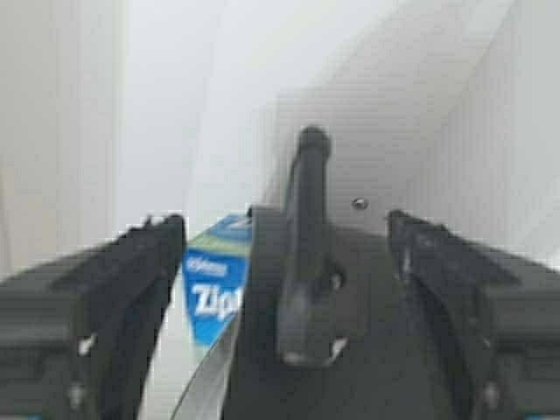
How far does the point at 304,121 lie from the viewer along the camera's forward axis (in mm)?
386
